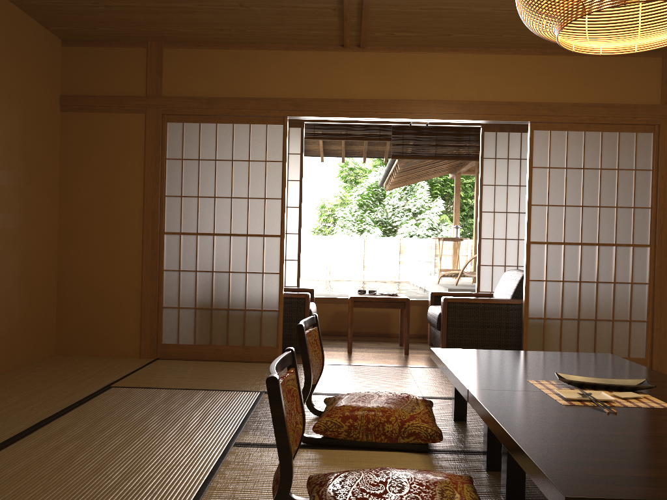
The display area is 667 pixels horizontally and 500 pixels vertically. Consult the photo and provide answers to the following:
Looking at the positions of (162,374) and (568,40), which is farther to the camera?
(162,374)

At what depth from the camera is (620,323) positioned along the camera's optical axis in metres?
7.33

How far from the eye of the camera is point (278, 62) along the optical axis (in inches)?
178

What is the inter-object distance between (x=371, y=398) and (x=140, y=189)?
2738mm

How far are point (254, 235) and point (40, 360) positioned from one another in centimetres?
187

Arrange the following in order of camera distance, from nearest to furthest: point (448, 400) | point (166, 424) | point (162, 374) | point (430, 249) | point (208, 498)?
point (208, 498), point (166, 424), point (448, 400), point (162, 374), point (430, 249)

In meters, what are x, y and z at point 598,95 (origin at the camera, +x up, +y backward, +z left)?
(1.29, -4.47, -2.05)

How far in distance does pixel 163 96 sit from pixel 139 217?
96 cm

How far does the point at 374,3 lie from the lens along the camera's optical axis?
148 inches

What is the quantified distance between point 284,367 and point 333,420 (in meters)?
0.86

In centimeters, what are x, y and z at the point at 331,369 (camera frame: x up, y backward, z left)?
(-81, -435, 1)

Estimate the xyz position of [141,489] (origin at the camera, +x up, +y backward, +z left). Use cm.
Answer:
(-82, -208, 69)

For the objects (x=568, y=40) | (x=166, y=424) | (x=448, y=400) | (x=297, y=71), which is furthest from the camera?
(x=297, y=71)

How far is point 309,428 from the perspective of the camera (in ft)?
9.41

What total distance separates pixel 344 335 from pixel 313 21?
3275 mm

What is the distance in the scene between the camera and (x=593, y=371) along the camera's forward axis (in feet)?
8.75

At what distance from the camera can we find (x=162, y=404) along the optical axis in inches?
127

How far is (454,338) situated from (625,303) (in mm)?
4157

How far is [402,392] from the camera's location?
12.0ft

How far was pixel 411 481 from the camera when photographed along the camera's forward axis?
5.89 ft

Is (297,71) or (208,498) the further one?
(297,71)

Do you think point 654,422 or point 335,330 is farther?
point 335,330

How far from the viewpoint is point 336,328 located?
245 inches
